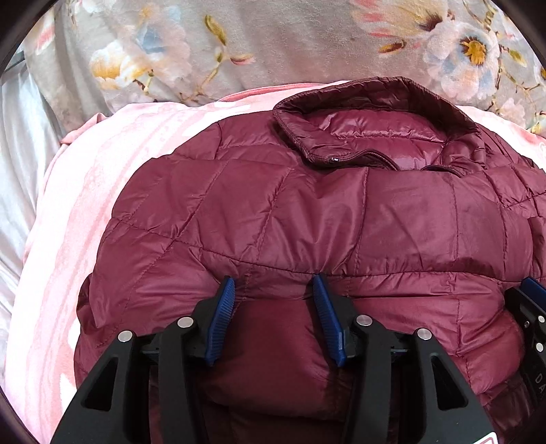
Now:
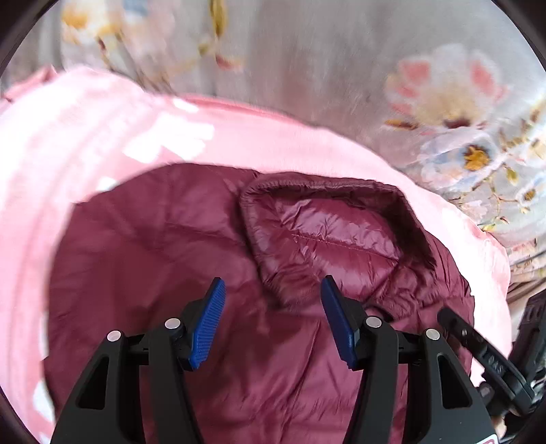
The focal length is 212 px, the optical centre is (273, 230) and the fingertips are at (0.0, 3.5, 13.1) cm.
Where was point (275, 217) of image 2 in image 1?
[307, 121]
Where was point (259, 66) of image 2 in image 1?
[264, 52]
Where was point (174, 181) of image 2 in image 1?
[221, 126]
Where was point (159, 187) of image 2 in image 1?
[211, 132]
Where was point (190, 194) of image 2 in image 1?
[235, 126]
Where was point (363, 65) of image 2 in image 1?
[330, 13]
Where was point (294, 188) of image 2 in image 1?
[312, 96]
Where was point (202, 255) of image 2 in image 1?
[251, 153]
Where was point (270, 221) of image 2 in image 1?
[303, 122]
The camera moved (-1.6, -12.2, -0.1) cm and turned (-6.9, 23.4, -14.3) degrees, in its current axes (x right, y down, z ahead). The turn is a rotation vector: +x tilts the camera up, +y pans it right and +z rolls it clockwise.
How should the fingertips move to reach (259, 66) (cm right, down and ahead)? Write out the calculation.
In image 1: (264, 52)
Lens distortion: too large to triangulate
Estimated depth ~ 21.3 cm
Right of the camera ~ -1.9 cm
Down from the camera ~ -21.2 cm
Offset = (right, down, depth) - fingertips = (-1.9, -21.2, 21.3) - (0.0, 3.5, 13.1) = (-1.9, -24.7, 8.2) cm
Between the fingers? no
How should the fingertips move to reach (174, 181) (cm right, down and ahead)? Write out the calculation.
In image 1: (221, 126)
Lens distortion: too large to triangulate
Estimated depth ~ 17.1 cm
Right of the camera ~ -8.8 cm
Down from the camera ~ -4.4 cm
Offset = (right, down, depth) - fingertips = (-8.8, -4.4, 17.1) - (0.0, 3.5, 13.1) = (-8.8, -7.9, 4.0) cm
Between the fingers? no
